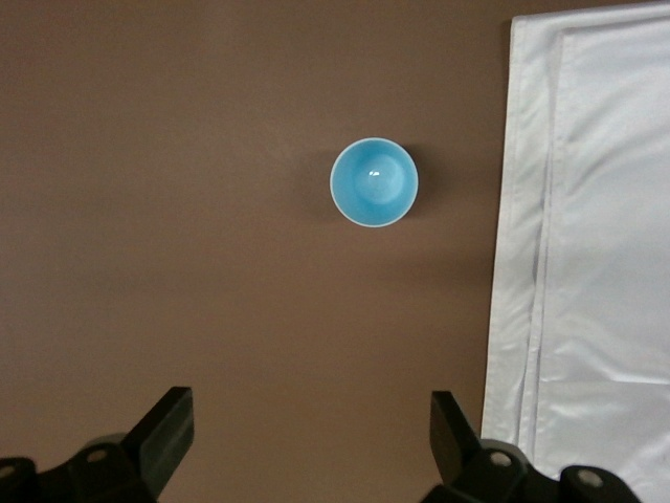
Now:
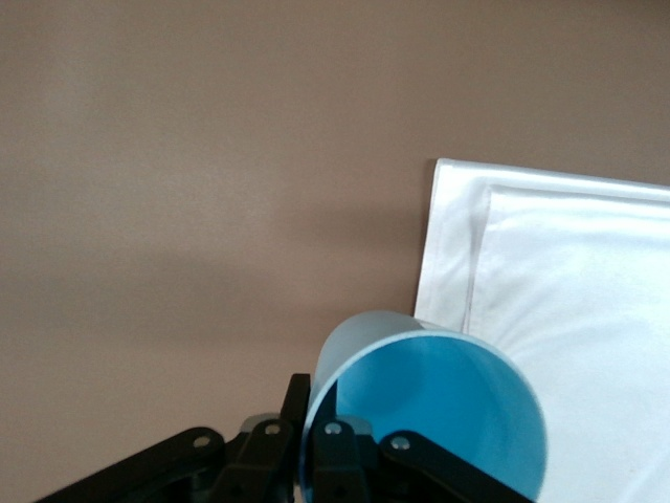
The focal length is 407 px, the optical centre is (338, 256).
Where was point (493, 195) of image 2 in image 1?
[565, 38]
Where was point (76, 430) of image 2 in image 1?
[263, 273]
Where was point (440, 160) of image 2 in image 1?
[514, 19]
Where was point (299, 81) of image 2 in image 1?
out of view
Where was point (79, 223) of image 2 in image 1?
[245, 125]
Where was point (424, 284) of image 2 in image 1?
[510, 128]
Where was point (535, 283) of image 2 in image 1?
[612, 111]
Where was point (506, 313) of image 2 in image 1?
[586, 142]
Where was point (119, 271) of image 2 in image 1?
[277, 155]
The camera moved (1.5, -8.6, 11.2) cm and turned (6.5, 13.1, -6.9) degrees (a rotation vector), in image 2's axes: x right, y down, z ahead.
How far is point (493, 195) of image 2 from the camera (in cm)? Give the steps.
Match in image 1: (565, 38)
Lens distortion: small
Corrected for the turn = (565, 38) rotated by (-6.5, -13.1, 6.9) degrees = (466, 131)
Parallax in y = 131 − 195 = -64 px
Pixels from centre = 131 − 256 = -125 px
Depth = (focal length × move down − pixels from centre × move ahead) ÷ parallax = (407 × (-8.6) − (-125) × 11.2) ÷ (-64) = (-3500.2 − (-1400)) ÷ (-64) = -2100.2 ÷ (-64) = 32.8 cm
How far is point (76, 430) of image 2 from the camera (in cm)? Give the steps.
Match in image 1: (263, 273)
Lens distortion: small
Corrected for the turn = (263, 273) rotated by (-6.5, -13.1, 6.9) degrees = (155, 307)
Parallax in y = 307 − 430 = -123 px
Pixels from centre = 307 − 256 = 51 px
Depth = (focal length × move down − pixels from centre × move ahead) ÷ parallax = (407 × (-8.6) − 51 × 11.2) ÷ (-123) = (-3500.2 − 571.2) ÷ (-123) = -4071.4 ÷ (-123) = 33.1 cm
